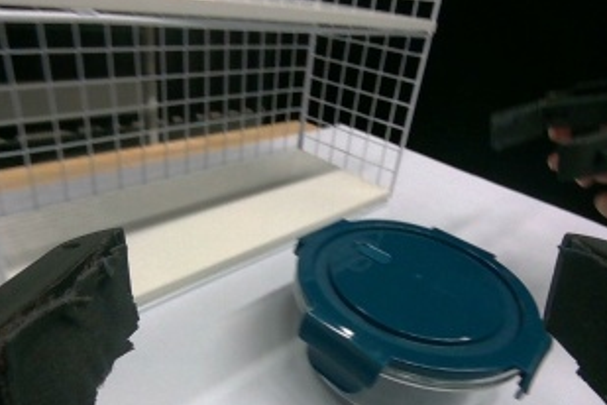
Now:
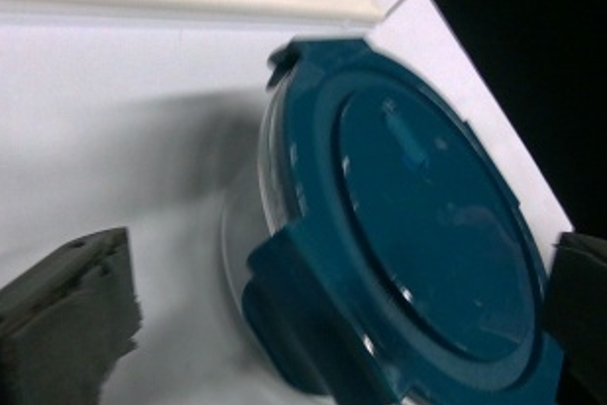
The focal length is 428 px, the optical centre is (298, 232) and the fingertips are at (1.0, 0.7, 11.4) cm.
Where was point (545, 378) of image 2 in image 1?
[528, 339]
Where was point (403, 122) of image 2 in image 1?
[373, 245]
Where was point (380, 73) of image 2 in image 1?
[356, 231]
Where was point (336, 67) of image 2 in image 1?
[324, 240]
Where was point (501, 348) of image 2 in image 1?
[481, 334]
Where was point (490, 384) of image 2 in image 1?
[472, 352]
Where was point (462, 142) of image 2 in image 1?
[428, 238]
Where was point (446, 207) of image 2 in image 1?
[415, 276]
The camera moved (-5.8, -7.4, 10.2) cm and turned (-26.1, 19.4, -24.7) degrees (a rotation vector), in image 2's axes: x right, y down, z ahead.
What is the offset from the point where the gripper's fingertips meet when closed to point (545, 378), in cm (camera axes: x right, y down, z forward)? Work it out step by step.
In image 1: (528, 339)
Lens distortion: small
Corrected for the turn = (528, 339) rotated by (26.1, -19.4, 24.7) degrees = (345, 190)
Parallax in x = 345 − 545 = -200 px
Pixels from centre = 345 − 298 = 47 px
Depth = (focal length × move right − pixels from centre × move ahead) ÷ parallax = (428 × (-5.8) − 47 × 10.2) ÷ (-200) = (-2482.4 − 479.4) ÷ (-200) = -2961.8 ÷ (-200) = 14.8 cm
Right of the camera = (x − centre x) × depth ÷ focal length = (545 − 298) × 14.8 ÷ 428 = 8.5 cm
Down from the camera = (y − centre y) × depth ÷ focal length = (378 − 232) × 14.8 ÷ 428 = 5.0 cm
Offset = (right, down, depth) − fingertips = (8.5, 5.0, 14.8) − (1.0, 0.7, 11.4) = (7.5, 4.3, 3.4) cm
Between the fingers? no
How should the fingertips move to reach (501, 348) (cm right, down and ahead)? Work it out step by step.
In image 1: (481, 334)
Lens distortion: small
Corrected for the turn = (481, 334) rotated by (26.1, -19.4, 24.7) degrees = (313, 171)
Parallax in x = 313 − 501 = -188 px
Pixels from centre = 313 − 298 = 15 px
Depth = (focal length × move right − pixels from centre × move ahead) ÷ parallax = (428 × (-5.8) − 15 × 10.2) ÷ (-188) = (-2482.4 − 153) ÷ (-188) = -2635.4 ÷ (-188) = 14.0 cm
Right of the camera = (x − centre x) × depth ÷ focal length = (501 − 298) × 14.0 ÷ 428 = 6.6 cm
Down from the camera = (y − centre y) × depth ÷ focal length = (348 − 232) × 14.0 ÷ 428 = 3.8 cm
Offset = (right, down, depth) − fingertips = (6.6, 3.8, 14.0) − (1.0, 0.7, 11.4) = (5.6, 3.1, 2.6) cm
Between the fingers? no
